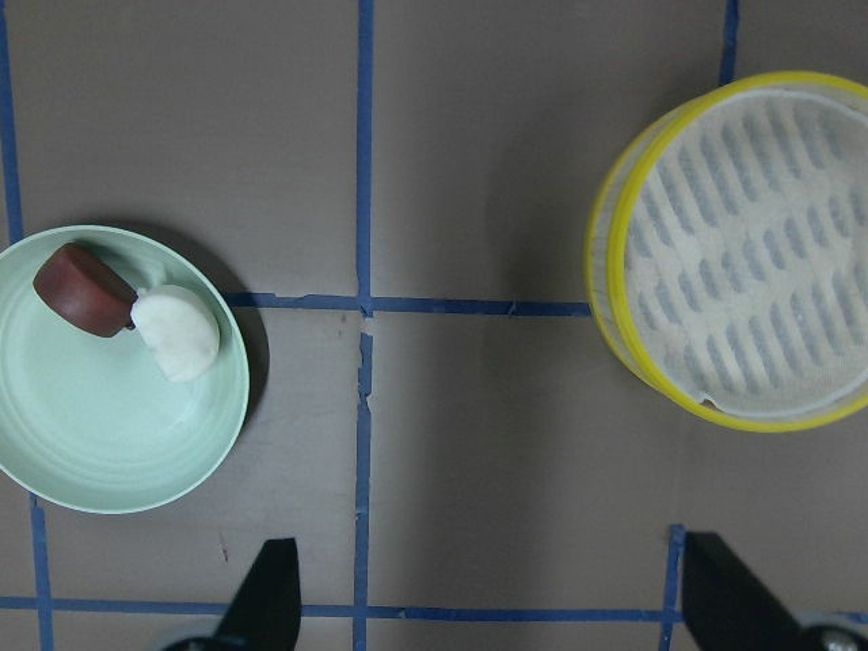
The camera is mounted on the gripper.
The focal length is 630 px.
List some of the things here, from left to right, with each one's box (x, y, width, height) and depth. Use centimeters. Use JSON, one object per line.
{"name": "light green plate", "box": [0, 226, 250, 287], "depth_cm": 45.8}
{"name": "yellow rimmed white basket", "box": [585, 72, 283, 359], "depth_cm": 42.3}

